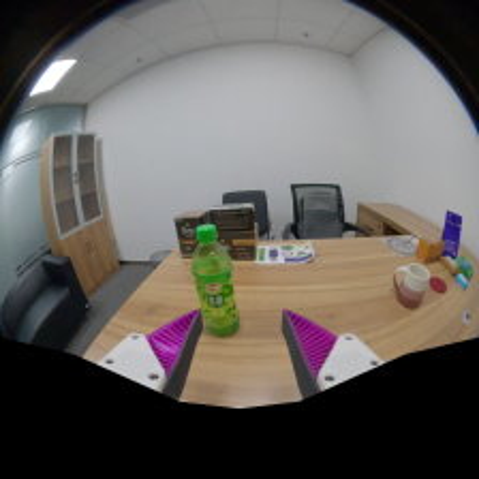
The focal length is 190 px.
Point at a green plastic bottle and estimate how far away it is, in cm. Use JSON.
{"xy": [212, 266], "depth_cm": 25.7}
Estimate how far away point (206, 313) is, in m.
0.29
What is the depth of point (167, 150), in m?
1.66
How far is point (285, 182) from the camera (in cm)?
164.8
